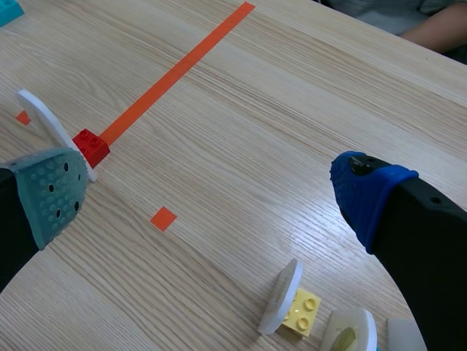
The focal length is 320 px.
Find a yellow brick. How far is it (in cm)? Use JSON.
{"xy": [302, 313], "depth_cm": 26.2}
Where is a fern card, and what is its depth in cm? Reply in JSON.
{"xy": [51, 127], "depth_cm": 26.8}
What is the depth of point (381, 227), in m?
0.093
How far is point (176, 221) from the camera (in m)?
0.317
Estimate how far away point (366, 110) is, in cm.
38.5
